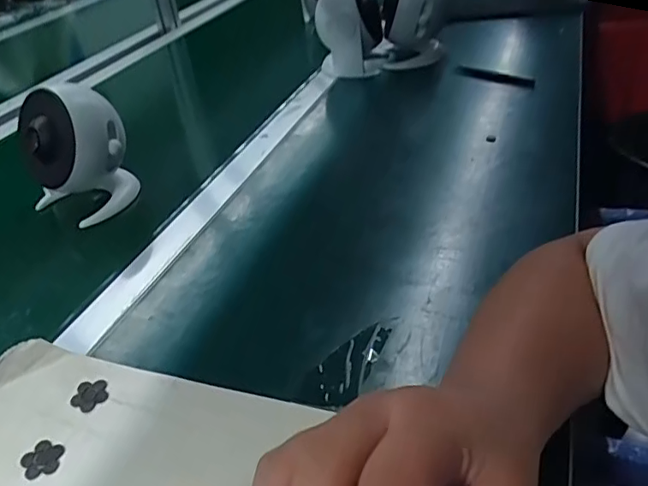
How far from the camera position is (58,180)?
57.2cm

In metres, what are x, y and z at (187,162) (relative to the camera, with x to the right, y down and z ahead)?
(-0.359, -0.211, 1.438)

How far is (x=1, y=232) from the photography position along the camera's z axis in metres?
0.606

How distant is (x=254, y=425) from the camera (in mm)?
365

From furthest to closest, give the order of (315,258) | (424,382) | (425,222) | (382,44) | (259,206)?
1. (382,44)
2. (259,206)
3. (425,222)
4. (315,258)
5. (424,382)

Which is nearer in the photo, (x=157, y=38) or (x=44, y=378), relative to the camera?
(x=44, y=378)

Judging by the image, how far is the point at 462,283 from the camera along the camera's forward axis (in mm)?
454

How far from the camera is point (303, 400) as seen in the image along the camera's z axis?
0.372 m

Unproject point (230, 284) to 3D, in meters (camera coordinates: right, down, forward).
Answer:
(-0.081, 0.036, 0.475)

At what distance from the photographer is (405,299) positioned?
44.6cm

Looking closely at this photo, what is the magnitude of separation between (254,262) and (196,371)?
4.90 inches

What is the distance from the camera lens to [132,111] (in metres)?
1.390

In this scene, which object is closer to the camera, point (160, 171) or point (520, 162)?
point (520, 162)

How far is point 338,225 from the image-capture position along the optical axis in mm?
522

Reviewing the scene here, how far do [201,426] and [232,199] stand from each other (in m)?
0.299

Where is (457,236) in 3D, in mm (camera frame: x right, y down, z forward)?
(123, -6, 511)

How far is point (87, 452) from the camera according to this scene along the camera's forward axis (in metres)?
0.358

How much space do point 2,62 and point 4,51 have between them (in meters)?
0.037

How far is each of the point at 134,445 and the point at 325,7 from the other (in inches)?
27.23

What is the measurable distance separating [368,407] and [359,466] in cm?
2.4

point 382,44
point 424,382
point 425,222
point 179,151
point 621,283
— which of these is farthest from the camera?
point 179,151

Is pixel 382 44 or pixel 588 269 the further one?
pixel 382 44

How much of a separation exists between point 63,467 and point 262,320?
0.170 m
